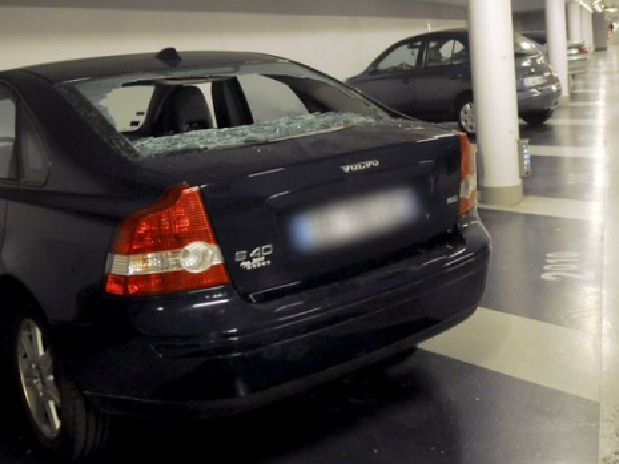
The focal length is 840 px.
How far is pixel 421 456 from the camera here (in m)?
3.21

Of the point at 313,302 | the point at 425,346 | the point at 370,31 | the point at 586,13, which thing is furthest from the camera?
the point at 586,13

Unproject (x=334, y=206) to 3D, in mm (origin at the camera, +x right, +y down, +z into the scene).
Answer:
(94, -93, 3086)

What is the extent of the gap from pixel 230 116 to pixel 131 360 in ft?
5.42

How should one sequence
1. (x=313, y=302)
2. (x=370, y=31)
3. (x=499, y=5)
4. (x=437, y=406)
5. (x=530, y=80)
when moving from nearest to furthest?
(x=313, y=302) < (x=437, y=406) < (x=499, y=5) < (x=530, y=80) < (x=370, y=31)

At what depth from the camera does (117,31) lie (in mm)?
9936

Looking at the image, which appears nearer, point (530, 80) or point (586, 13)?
point (530, 80)

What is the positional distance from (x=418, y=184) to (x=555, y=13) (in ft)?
48.0

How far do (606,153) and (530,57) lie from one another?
2615 millimetres

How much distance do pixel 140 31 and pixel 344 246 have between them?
25.9ft

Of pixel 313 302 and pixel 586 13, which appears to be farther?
pixel 586 13

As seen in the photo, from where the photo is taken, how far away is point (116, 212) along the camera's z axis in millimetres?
2899

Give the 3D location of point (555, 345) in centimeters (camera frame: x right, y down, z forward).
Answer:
(123, 57, 415)

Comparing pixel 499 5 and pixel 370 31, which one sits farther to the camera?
pixel 370 31

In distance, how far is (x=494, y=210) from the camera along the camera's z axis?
7.46 meters

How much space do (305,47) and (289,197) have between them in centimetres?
1206

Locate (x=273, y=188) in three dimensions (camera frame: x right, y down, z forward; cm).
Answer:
(-12, -15, 294)

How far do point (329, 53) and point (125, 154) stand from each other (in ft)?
42.7

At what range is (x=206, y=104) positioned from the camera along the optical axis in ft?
13.1

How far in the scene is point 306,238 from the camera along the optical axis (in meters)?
3.02

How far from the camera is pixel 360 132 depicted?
11.4 ft

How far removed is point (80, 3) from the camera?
937 centimetres

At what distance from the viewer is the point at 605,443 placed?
3.13 m
